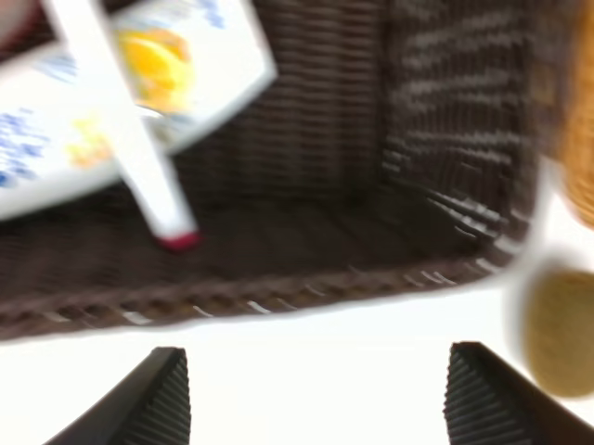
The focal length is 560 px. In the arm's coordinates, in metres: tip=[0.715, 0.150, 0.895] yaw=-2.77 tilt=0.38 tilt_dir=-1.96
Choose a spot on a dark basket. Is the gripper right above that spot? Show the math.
Dark basket: pixel (376, 176)
Going straight down, the gripper lands at: (266, 299)
Error right in the image ≈ 0.073 m
Error up in the image ≈ 0.033 m
Image right, in the arm's axes = (cos(yaw), sin(yaw)) = (cos(-2.77), sin(-2.77)) = (-0.932, -0.363)
Image up, in the arm's axes = (-sin(yaw), cos(yaw)) = (0.363, -0.932)
Move = error right · image right + error up · image up = 0.073 · (-0.932, -0.363) + 0.033 · (0.363, -0.932) = (-0.056, -0.057) m
New position = tip + move = (0.715, 0.150) + (-0.056, -0.057) = (0.659, 0.093) m
Distance to move = √((-0.056)² + (-0.057)²) = 0.080 m
Lined up (within 0.02 m)? 0.080 ≥ 0.02, so no
